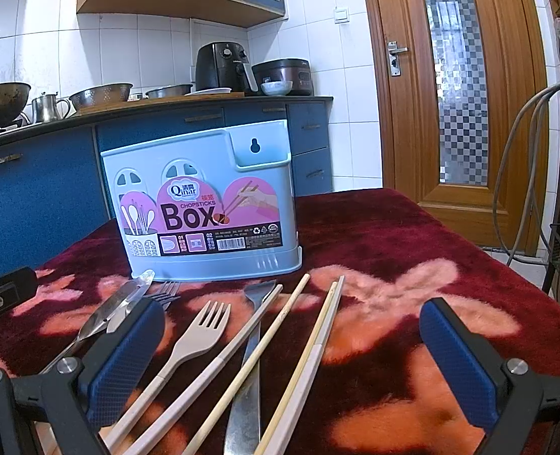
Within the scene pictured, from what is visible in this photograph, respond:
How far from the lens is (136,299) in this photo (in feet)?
0.82

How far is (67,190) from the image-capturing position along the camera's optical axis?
61.8 cm

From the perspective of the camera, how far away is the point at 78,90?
0.98 m

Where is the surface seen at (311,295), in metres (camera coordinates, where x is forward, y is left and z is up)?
(0.246, -0.025, -0.055)

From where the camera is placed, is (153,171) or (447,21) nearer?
(153,171)

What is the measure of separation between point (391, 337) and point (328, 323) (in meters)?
0.04

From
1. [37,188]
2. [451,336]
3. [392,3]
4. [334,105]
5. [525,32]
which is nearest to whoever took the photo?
[451,336]

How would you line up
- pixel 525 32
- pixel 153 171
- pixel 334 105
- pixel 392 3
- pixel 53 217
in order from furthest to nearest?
pixel 334 105 > pixel 392 3 > pixel 525 32 > pixel 53 217 > pixel 153 171

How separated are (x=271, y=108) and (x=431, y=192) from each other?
0.90 meters

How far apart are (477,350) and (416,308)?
0.14 metres

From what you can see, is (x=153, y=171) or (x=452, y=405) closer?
(x=452, y=405)

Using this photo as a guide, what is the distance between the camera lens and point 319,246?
0.35 metres

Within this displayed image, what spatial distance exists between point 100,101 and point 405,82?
132.8cm

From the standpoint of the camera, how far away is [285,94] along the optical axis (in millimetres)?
1328

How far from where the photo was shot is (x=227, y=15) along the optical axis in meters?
1.40

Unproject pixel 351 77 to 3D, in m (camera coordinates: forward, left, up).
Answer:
(1.470, -0.376, 0.792)

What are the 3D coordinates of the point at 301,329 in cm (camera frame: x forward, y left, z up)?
(20.2, -1.4, -6.9)

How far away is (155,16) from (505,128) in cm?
177.2

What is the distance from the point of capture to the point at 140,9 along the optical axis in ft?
3.45

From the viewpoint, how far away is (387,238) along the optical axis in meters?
0.34

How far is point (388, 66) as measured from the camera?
4.368 ft

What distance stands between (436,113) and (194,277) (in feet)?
4.69

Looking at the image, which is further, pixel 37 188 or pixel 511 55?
pixel 511 55
